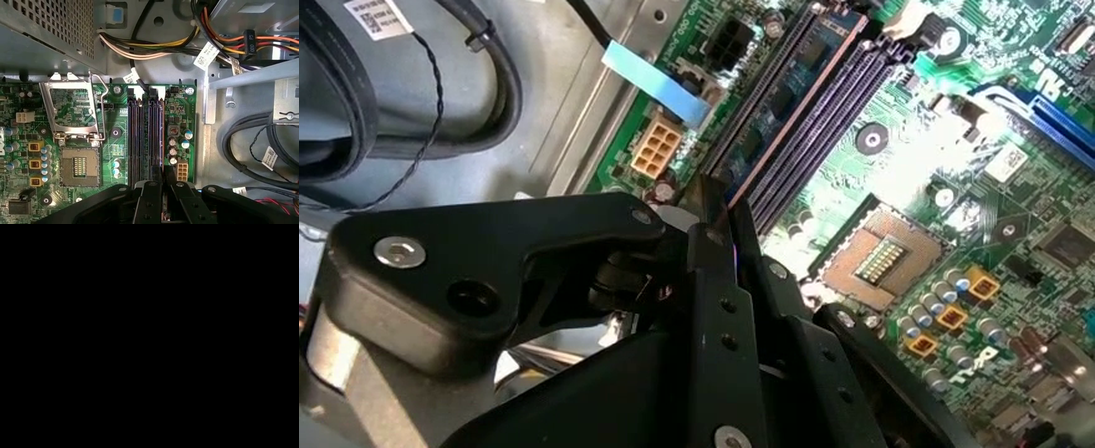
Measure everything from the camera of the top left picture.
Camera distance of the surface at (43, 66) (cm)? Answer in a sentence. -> The range from the camera to the surface at (43, 66) is 14.1 centimeters.
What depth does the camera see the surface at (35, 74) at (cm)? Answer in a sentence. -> In camera coordinates, the surface at (35, 74) has a depth of 18.9 centimeters.
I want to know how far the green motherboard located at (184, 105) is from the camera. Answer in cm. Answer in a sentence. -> The distance between the lens and the green motherboard located at (184, 105) is 18.6 centimeters.
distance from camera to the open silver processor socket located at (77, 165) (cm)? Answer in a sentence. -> Seen from the camera, the open silver processor socket located at (77, 165) lies at a depth of 19.1 centimeters.
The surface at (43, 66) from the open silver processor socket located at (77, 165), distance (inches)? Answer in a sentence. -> A string stretched from the surface at (43, 66) to the open silver processor socket located at (77, 165) would measure 4.1 inches.
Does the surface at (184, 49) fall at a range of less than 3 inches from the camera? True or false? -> false
